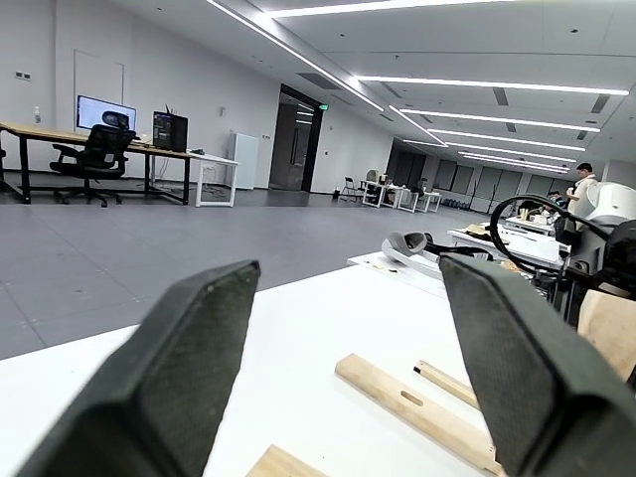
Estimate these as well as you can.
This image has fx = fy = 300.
The image puts pixel [604, 233] at a depth of 234 mm.
From the viewpoint of this photo, pixel [386, 270] is 922 mm away.
In this image, the depth of pixel [616, 444] is roughly 44 mm.
The estimated depth of pixel [474, 424] from the camera is 365 mm.
Pixel [442, 414] sits 351 mm from the camera.
The distance between the lens and pixel [392, 270] is 931 mm.
From the viewpoint of this photo, pixel [574, 218] is 267 mm away.
